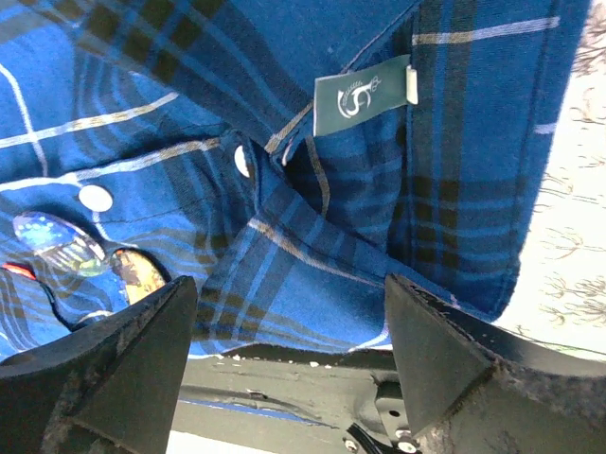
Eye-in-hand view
- sideways alignment to the brooch (cm; use signs: + is right): -10
- lateral move to align with the dark green tag (cm; count right as positive): 2
- range to the brooch (cm): 18
- fingertip plane to the dark green tag (cm): 2
